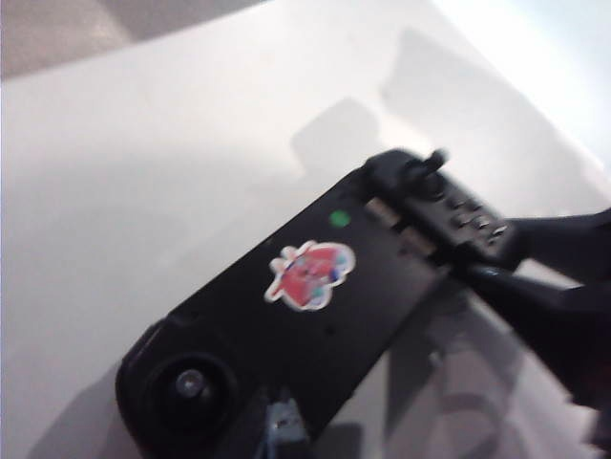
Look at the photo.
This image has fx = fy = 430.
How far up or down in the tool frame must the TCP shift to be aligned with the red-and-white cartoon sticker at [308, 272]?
Down 43 mm.
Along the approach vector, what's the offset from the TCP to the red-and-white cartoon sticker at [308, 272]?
Roughly 114 mm.
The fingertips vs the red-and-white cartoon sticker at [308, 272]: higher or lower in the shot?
Lower.
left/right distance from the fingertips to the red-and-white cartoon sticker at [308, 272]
Right 6 mm.
